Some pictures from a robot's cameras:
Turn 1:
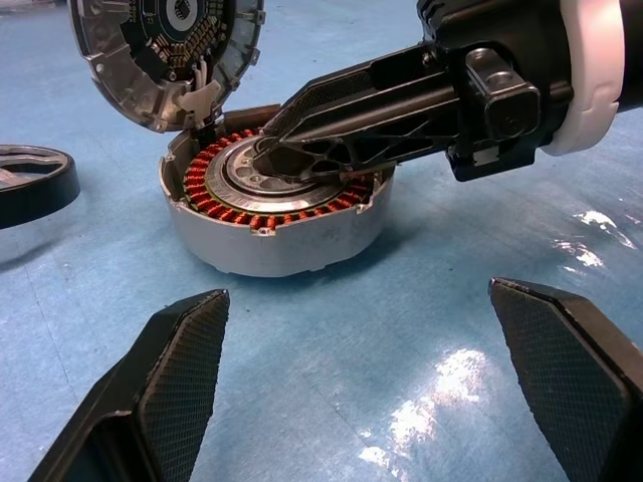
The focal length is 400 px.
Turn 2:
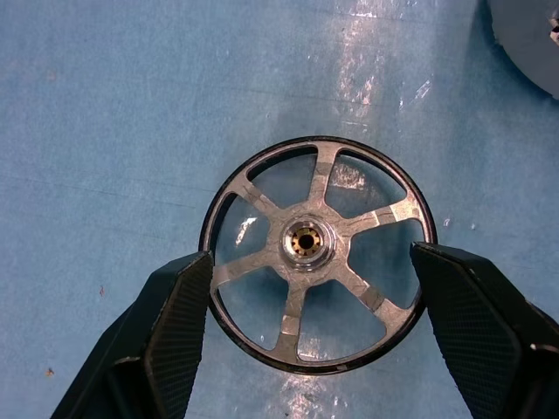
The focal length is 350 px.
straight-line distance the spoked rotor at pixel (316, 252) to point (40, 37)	16.4 cm
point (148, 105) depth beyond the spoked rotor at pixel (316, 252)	3.9 cm
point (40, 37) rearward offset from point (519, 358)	9.9 cm
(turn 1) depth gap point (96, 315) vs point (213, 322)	5.6 cm
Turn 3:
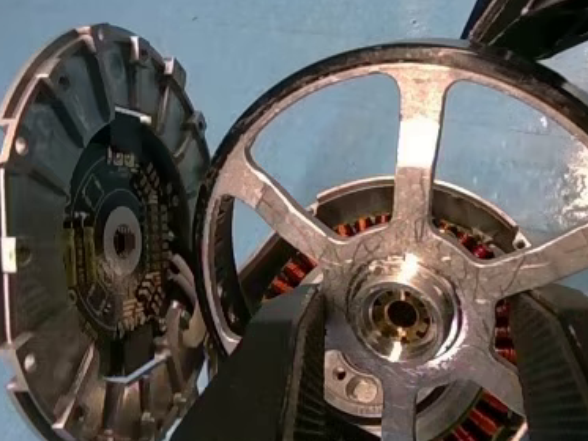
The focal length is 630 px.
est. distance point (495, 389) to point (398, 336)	1.8 cm
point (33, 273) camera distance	11.5 cm
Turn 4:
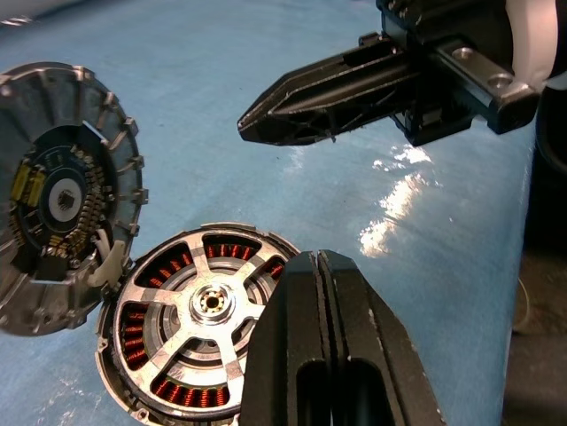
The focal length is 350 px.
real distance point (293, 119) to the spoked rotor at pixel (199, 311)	7.9 cm
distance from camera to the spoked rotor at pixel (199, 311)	12.8 cm
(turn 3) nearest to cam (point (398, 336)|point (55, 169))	Point (398, 336)
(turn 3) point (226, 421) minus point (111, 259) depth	-7.2 cm
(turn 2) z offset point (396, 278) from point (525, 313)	7.0 cm
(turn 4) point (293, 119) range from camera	13.1 cm
